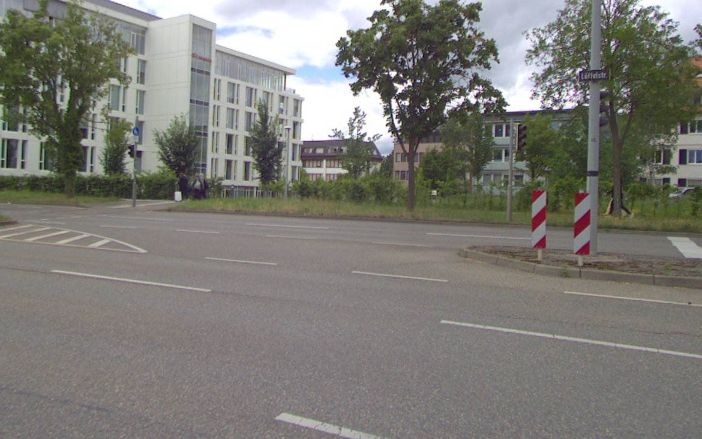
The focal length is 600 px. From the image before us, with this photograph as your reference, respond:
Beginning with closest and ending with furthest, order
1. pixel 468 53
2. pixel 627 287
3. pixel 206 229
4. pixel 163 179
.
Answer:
pixel 627 287 < pixel 206 229 < pixel 468 53 < pixel 163 179

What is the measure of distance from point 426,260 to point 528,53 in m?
13.2

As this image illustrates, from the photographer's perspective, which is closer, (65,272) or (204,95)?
(65,272)

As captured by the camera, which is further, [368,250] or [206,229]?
[206,229]

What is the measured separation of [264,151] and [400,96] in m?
19.7

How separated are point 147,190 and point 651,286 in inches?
1277

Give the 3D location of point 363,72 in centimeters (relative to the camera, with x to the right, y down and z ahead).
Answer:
(48, -548, 2305)

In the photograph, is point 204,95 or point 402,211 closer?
point 402,211

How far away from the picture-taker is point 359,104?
37.7 meters

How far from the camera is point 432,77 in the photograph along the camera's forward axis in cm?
2335

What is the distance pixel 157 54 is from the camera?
6681 centimetres

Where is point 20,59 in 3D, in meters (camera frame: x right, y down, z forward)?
(-16.80, -7.77, 28.11)

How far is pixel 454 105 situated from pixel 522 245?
13.5m

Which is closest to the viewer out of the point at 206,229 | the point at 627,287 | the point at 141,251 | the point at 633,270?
the point at 627,287

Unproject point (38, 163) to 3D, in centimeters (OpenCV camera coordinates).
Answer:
(-3135, -530, 5637)

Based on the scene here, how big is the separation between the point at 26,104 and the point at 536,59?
27.0 m

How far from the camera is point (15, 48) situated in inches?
1102

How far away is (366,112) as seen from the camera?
37341 mm

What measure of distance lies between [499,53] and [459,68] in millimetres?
1509

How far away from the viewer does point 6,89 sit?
89.7 ft

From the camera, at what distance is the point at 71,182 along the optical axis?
39209 millimetres

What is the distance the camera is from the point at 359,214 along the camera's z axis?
22435 mm

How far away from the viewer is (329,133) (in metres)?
37.8
